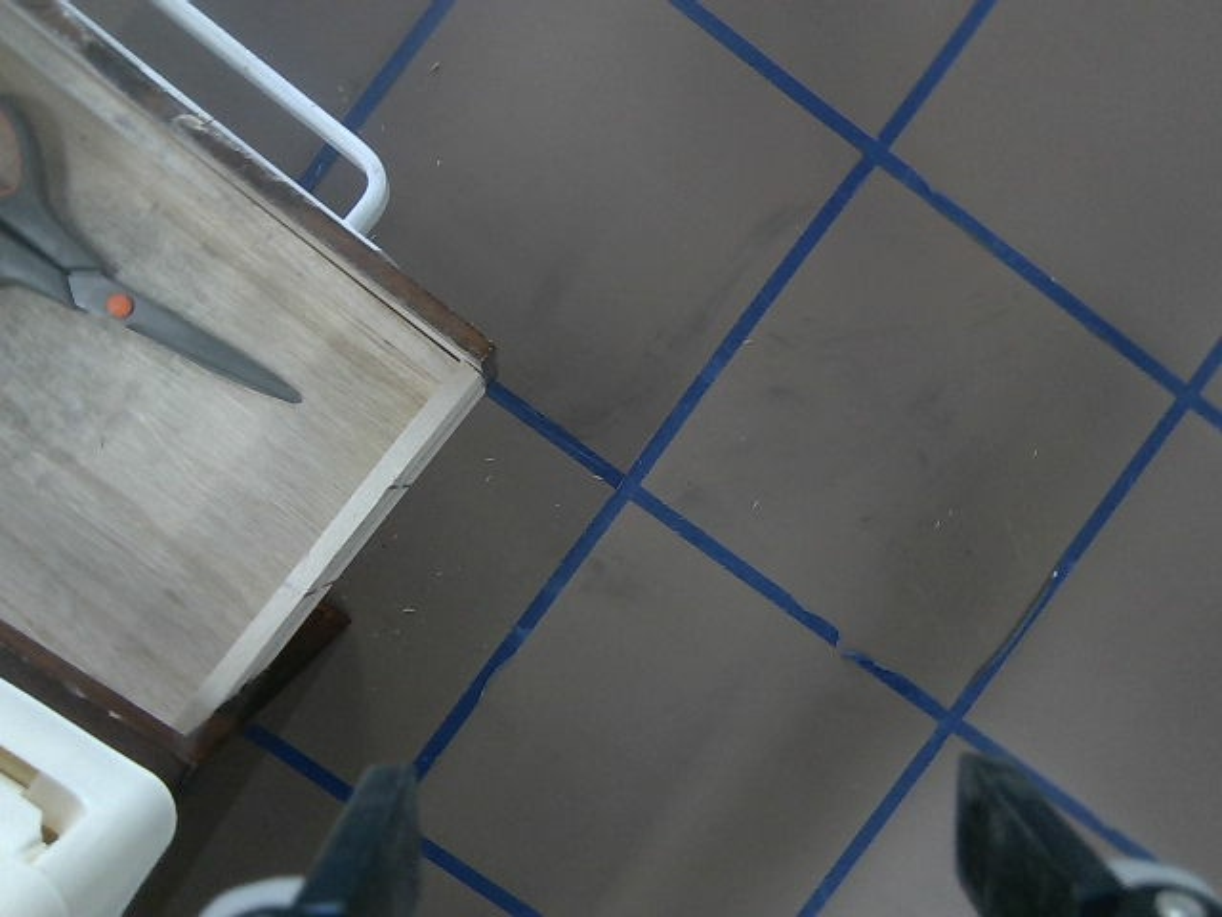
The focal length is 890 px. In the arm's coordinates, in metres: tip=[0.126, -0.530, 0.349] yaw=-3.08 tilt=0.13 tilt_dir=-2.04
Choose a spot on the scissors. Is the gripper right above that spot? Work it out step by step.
Scissors: at (44, 258)
Where the gripper would land: (602, 567)
Error right in the picture ≈ -0.233 m
Error up in the picture ≈ 0.149 m
Picture right, in the arm's axes = (cos(yaw), sin(yaw)) = (cos(-3.08), sin(-3.08)) = (-0.998, -0.062)
Picture up, in the arm's axes = (-sin(yaw), cos(yaw)) = (0.062, -0.998)
Move = error right × picture right + error up × picture up = -0.233 × (-0.998, -0.062) + 0.149 × (0.062, -0.998) = (0.242, -0.134) m
New position = tip + move = (0.126, -0.530) + (0.242, -0.134) = (0.368, -0.664) m
Distance to move = √(0.242² + (-0.134)²) = 0.277 m
Lined up (within 0.02 m)? 0.277 ≥ 0.02, so no
